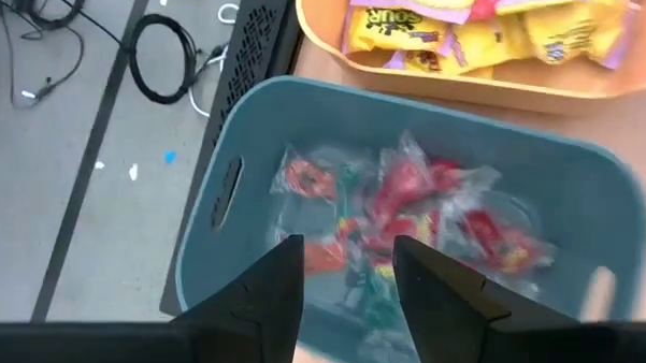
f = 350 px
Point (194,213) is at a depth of 0.191 m.
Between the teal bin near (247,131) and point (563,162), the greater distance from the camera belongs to the teal bin near (247,131).
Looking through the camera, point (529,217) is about 0.211 m away.
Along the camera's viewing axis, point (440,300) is 0.078 m out.
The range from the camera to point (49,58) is 1.583 m.
